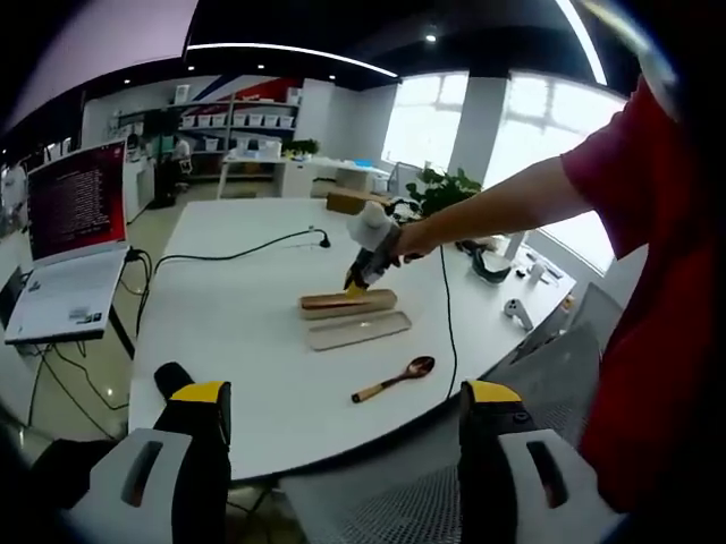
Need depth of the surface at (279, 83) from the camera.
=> 160.1 inches.
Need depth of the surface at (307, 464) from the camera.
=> 9.4 inches.
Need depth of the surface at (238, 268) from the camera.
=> 23.0 inches.
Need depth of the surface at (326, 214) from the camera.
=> 42.6 inches.
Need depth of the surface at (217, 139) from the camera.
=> 159.4 inches.
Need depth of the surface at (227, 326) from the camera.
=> 16.2 inches.
